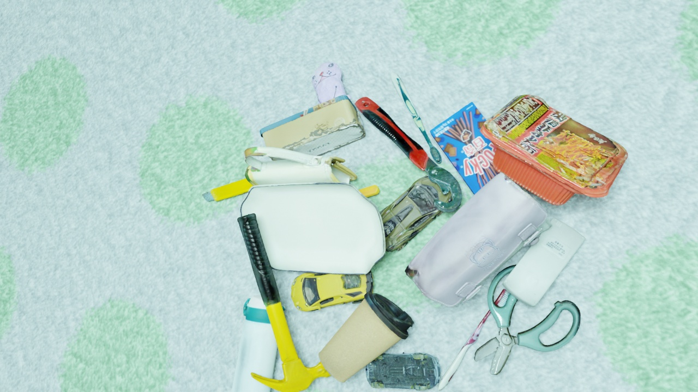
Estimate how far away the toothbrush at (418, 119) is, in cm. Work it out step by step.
Edge pixels: (395, 75), (440, 163)
True size parallel to the image plane: about 17.0 cm
Apparent size = sqrt((440 - 395)^2 + (163 - 75)^2) = 99 px
Focal length: about 500 px
Depth = focal length * true size / apparent size = 500 * 17.0 / 99 = 85.9 cm
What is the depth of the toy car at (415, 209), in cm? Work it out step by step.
Edge pixels: (386, 250), (451, 193)
True size parallel to the image plane: about 14.2 cm
Apparent size = sqrt((451 - 386)^2 + (250 - 193)^2) = 86 px
Depth = focal length * true size / apparent size = 500 * 14.2 / 86 = 82.6 cm
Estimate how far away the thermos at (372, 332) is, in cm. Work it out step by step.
Edge pixels: (395, 304), (335, 379)
True size parallel to the image plane: about 15.0 cm
Apparent size = sqrt((395 - 335)^2 + (379 - 304)^2) = 96 px
Depth = focal length * true size / apparent size = 500 * 15.0 / 96 = 78.1 cm
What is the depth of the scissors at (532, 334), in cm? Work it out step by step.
Edge pixels: (474, 358), (579, 310)
True size parallel to the image plane: about 16.9 cm
Apparent size = sqrt((579 - 474)^2 + (358 - 310)^2) = 115 px
Depth = focal length * true size / apparent size = 500 * 16.9 / 115 = 73.5 cm
